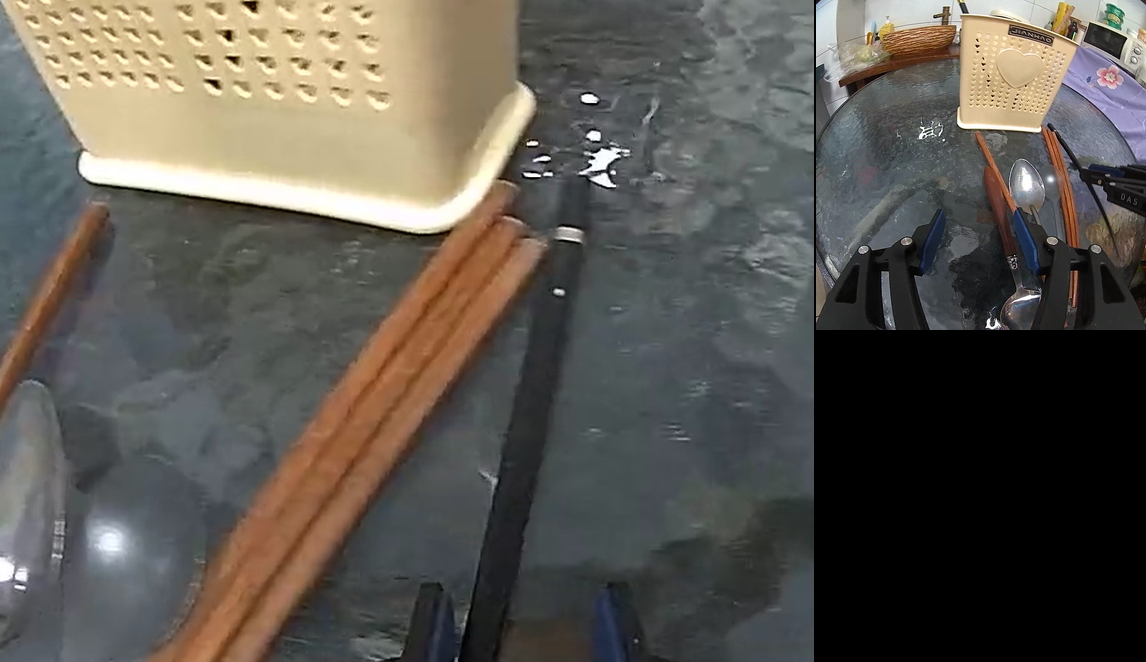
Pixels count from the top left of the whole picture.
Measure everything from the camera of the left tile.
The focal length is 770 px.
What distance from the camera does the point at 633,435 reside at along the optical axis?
148 millimetres

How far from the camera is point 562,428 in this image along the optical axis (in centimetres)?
15.2

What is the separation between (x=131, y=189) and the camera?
22.4 centimetres

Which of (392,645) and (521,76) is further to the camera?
(521,76)

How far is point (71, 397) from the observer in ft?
0.59

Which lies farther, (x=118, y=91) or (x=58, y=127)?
(x=58, y=127)

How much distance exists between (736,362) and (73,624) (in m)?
0.15

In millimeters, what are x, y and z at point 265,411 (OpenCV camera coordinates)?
(-31, 17, 166)

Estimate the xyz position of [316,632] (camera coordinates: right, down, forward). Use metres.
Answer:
(-0.018, 0.055, 0.135)

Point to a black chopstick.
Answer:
(522, 426)

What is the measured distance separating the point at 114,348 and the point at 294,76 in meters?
0.08

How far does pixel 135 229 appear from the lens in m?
0.21

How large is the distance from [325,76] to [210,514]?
0.315ft

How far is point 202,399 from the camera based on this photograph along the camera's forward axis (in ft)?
0.56

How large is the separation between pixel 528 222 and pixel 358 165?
0.04 m

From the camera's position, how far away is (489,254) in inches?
6.77

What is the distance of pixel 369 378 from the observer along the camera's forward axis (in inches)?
6.21
